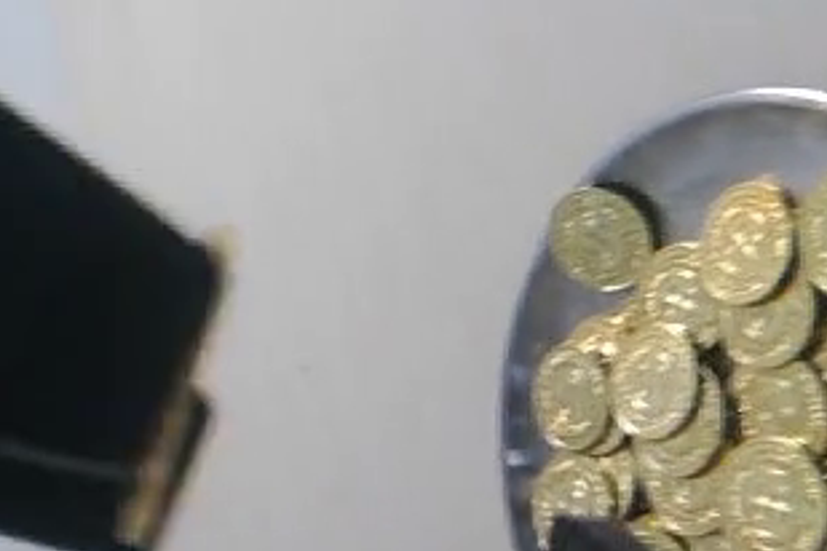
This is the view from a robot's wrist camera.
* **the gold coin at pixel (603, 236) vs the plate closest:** plate
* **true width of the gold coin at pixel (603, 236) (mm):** 33
